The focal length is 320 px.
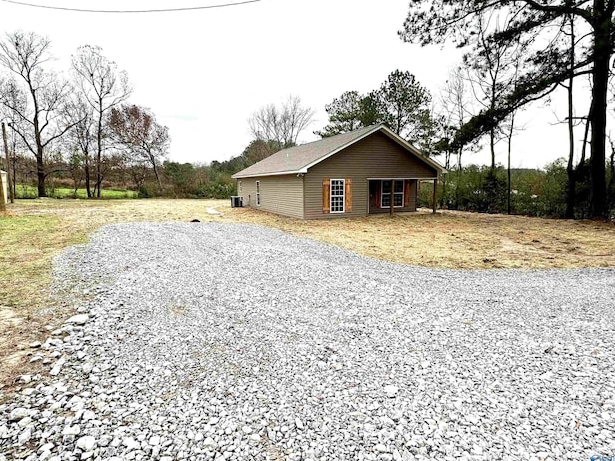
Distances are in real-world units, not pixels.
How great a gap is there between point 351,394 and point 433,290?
9.88 feet

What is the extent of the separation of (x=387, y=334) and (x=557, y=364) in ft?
4.93

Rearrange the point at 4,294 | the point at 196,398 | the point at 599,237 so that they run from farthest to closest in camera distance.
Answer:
the point at 599,237 > the point at 4,294 > the point at 196,398

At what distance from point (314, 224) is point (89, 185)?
23011 millimetres

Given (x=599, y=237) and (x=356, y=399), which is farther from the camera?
(x=599, y=237)

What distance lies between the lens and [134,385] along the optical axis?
100 inches

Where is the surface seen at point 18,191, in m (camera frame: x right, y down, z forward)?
(-21.26, -2.88, 23.88)

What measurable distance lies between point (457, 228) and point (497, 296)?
8067mm

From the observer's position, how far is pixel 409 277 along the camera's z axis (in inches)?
224

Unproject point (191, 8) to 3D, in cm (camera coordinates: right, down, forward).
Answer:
(-353, -676, 979)

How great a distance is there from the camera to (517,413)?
224 cm

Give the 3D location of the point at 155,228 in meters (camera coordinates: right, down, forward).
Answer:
(-4.84, -0.07, 10.30)

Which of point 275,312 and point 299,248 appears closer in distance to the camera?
point 275,312

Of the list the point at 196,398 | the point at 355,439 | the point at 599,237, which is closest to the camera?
the point at 355,439

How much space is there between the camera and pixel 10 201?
18793 millimetres

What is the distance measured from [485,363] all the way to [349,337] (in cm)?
126

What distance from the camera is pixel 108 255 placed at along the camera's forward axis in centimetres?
652

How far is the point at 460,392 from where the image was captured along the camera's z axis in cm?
248

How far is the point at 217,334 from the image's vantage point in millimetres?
3401

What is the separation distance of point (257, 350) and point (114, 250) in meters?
5.38

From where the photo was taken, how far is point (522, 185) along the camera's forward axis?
1654 cm

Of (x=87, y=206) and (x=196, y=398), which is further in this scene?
(x=87, y=206)

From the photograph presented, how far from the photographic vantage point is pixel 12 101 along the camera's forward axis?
23.0 m
